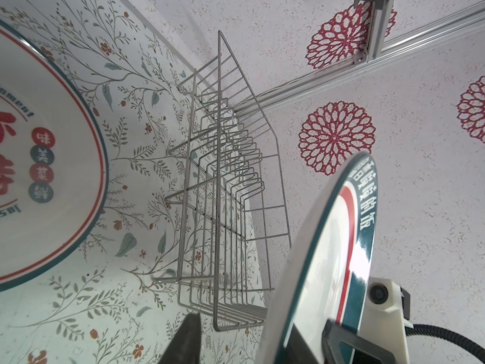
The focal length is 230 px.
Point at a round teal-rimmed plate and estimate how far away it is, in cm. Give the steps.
Location: (20, 154)
Edges: (19, 34), (19, 284)
Apparent span = 284 - 34 = 250 px
Real span ≈ 19.7 cm
Depth = focal length * real span / apparent span = 230 * 19.7 / 250 = 18.1 cm
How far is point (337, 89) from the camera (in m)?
0.686
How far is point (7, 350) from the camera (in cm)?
16.9
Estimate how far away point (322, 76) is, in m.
0.679
